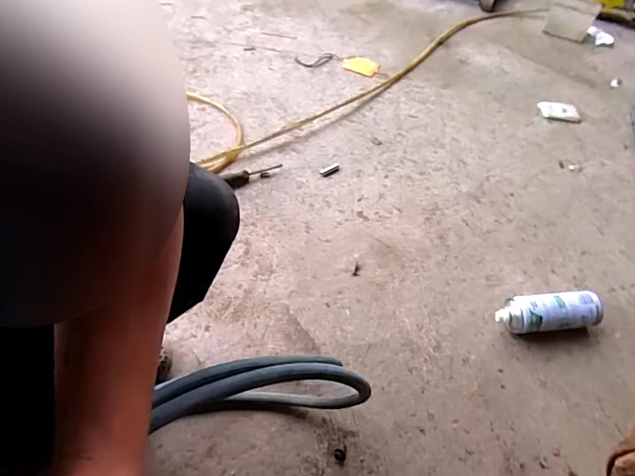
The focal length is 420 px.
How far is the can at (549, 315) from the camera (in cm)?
76.4
